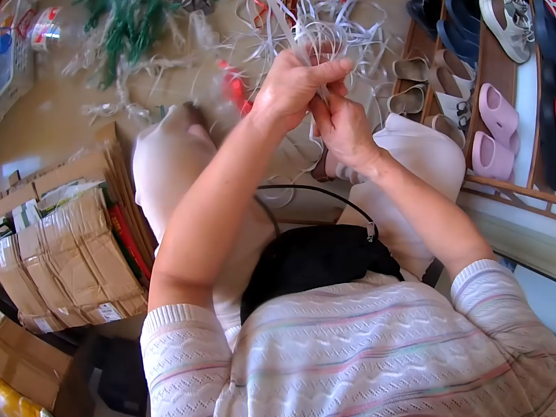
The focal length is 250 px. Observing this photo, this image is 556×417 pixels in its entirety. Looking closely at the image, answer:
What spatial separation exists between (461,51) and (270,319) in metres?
0.863

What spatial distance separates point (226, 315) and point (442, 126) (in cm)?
67.0

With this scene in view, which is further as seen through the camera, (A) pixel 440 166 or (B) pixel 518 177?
(B) pixel 518 177

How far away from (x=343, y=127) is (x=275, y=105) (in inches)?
3.32

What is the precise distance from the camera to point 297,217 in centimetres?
87.6

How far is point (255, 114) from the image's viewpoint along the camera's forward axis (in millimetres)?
232

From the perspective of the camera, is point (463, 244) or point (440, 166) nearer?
point (463, 244)

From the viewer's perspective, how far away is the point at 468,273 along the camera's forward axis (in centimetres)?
22.0

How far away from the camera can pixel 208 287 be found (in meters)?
0.264

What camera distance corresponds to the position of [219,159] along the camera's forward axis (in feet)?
0.800

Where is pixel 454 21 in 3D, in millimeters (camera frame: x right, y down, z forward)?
(534, -589, 474)

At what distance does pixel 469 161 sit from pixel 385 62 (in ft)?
1.653

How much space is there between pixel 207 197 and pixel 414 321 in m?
0.231

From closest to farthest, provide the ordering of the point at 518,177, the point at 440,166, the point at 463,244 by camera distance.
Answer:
the point at 463,244, the point at 440,166, the point at 518,177

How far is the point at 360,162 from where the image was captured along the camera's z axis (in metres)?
0.276

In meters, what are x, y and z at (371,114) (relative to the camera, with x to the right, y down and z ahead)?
(0.309, -0.316, 0.755)

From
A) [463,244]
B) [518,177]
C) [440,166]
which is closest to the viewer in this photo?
[463,244]

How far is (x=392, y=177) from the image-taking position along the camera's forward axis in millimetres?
271

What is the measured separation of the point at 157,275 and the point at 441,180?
44.9cm

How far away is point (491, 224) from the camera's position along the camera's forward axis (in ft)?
1.686

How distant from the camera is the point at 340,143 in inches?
10.68

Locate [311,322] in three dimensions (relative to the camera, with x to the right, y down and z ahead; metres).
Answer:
(0.029, 0.107, 0.215)
